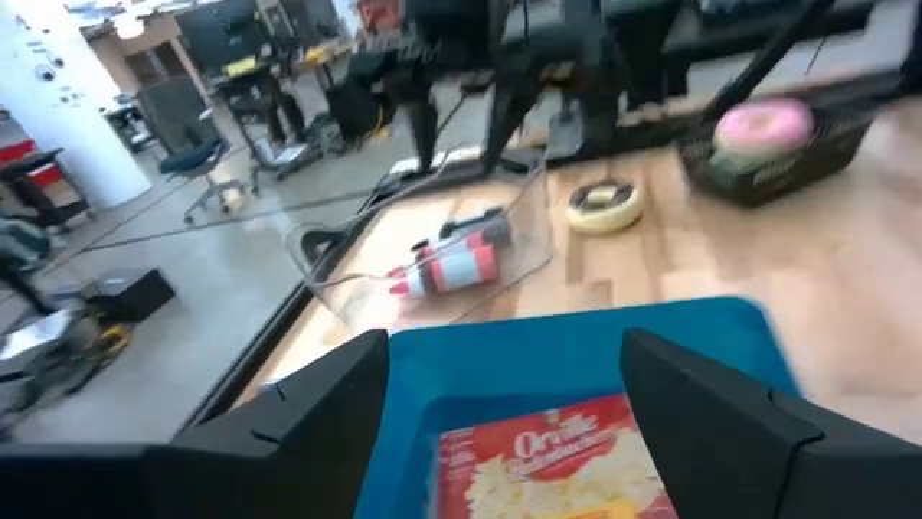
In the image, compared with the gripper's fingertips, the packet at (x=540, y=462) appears lower.
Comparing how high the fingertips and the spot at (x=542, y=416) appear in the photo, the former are higher.
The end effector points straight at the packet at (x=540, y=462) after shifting 3.6 cm to the right and 15.6 cm down.
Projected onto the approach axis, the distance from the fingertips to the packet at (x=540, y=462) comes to 13.1 cm.
